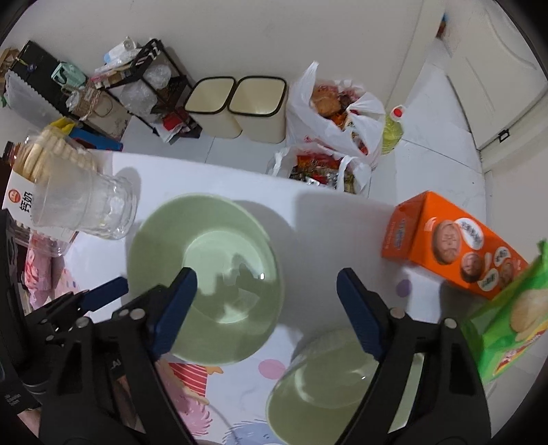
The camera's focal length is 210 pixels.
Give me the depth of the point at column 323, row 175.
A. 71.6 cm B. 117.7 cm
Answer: A
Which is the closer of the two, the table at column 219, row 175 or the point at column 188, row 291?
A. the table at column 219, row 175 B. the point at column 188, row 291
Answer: B
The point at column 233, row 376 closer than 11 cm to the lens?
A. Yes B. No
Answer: B
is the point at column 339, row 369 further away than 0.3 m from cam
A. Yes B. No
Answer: B
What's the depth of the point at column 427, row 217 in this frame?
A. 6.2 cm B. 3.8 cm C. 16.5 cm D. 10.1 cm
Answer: D
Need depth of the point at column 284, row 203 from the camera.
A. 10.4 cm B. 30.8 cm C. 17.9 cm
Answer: C
